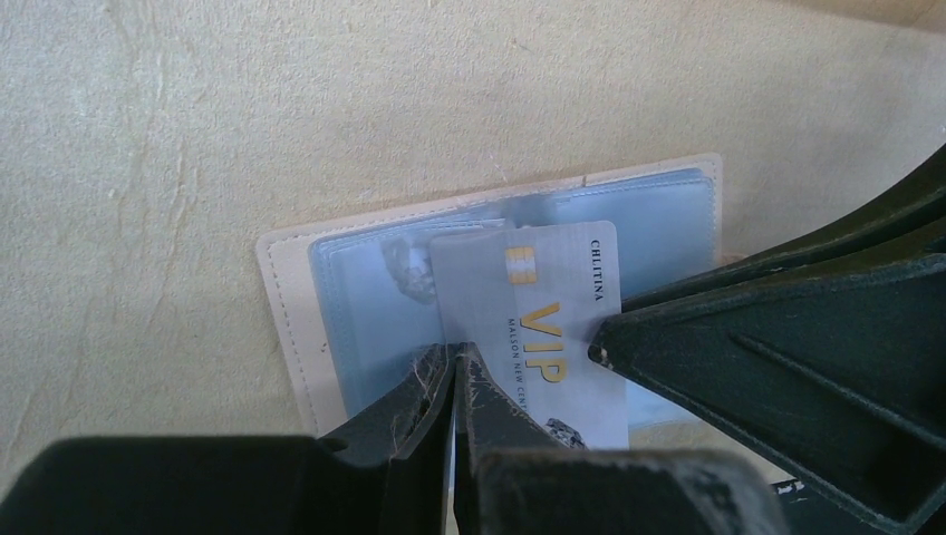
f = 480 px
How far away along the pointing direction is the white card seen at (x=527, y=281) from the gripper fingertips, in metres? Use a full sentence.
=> The remaining forward travel before the fingers are even with the white card seen at (x=527, y=281) is 0.011 metres.
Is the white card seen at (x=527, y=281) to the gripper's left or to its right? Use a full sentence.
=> To bring the tool in line with the white card seen at (x=527, y=281), nudge it right.
